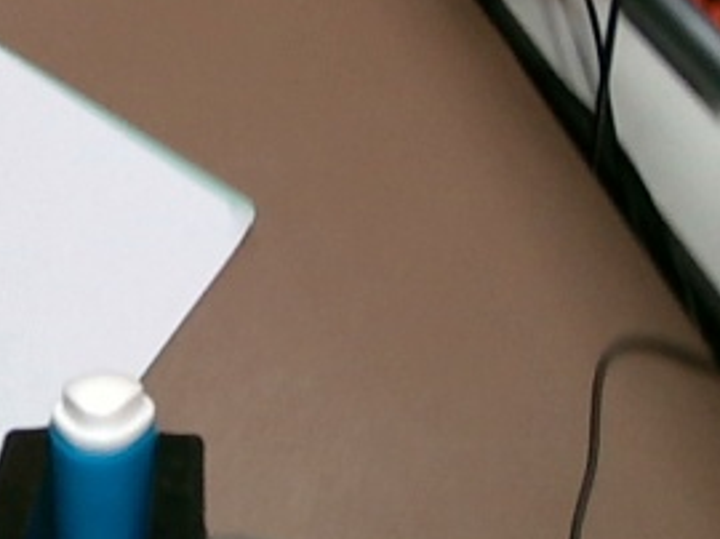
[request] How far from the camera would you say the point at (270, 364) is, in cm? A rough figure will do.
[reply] Around 52 cm
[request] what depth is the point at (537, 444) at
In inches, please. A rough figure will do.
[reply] Around 21 in
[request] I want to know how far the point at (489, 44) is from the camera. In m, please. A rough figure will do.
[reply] Around 0.60 m
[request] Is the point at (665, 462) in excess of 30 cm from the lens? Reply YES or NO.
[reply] YES
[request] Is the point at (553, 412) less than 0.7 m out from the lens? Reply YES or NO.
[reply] YES
